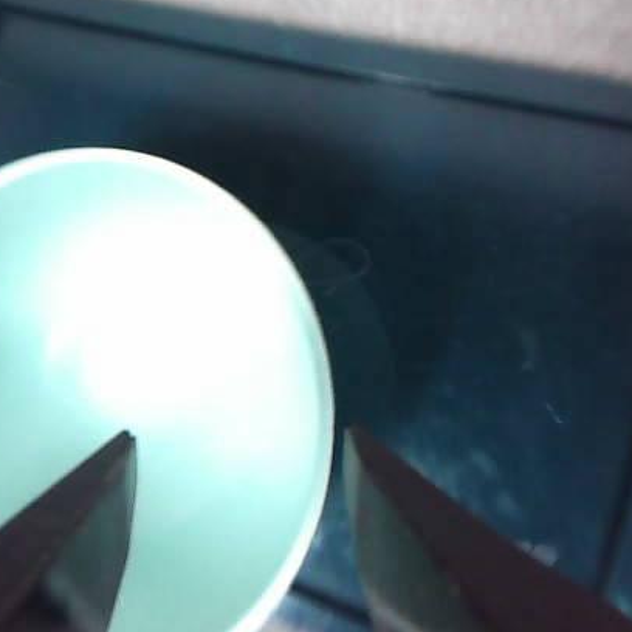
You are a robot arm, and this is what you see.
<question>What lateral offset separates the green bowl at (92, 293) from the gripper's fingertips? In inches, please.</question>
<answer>It's 1.7 inches left.</answer>
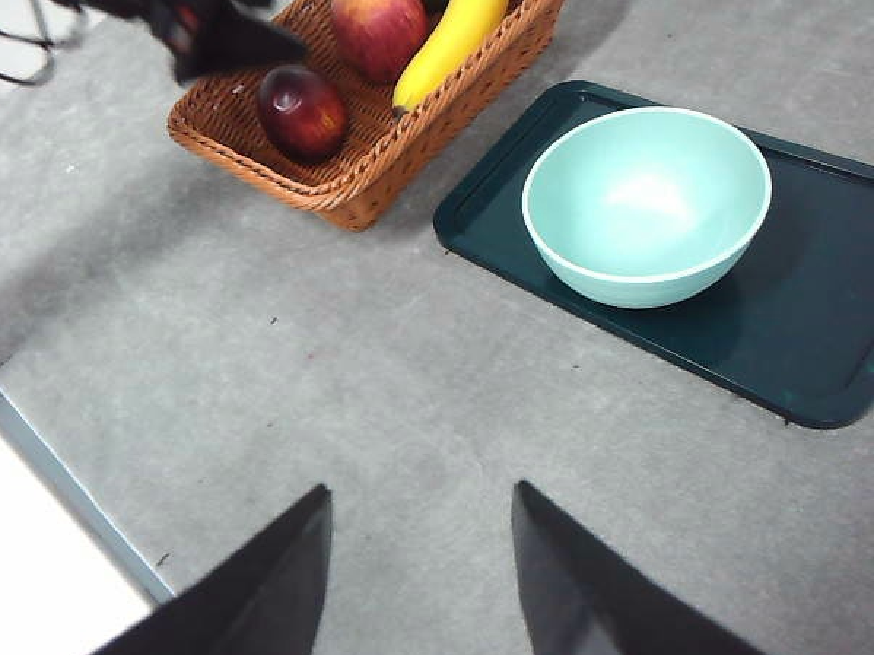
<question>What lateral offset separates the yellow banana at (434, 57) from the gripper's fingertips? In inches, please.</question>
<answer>It's 0.4 inches right.</answer>
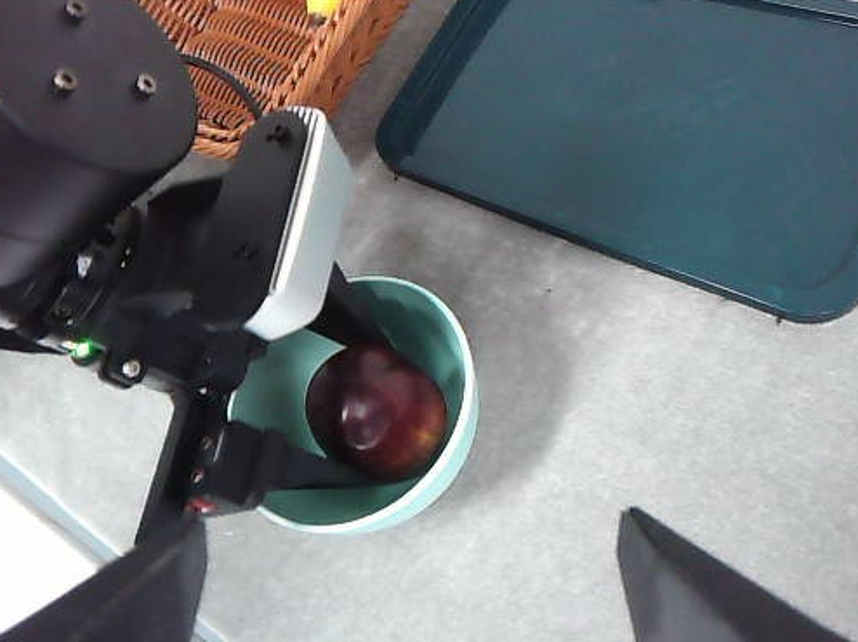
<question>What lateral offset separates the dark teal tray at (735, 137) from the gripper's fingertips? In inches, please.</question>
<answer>It's 6.1 inches right.</answer>
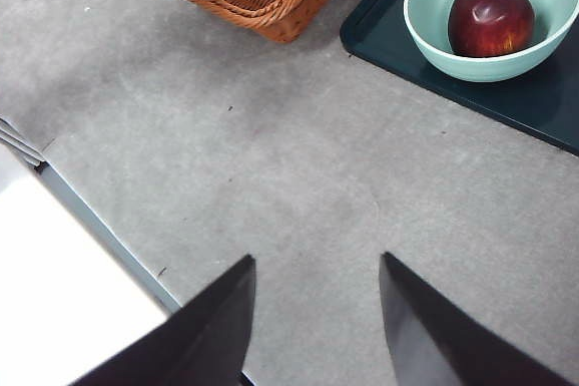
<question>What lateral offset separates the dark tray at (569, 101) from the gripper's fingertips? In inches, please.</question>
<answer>It's 7.2 inches right.</answer>
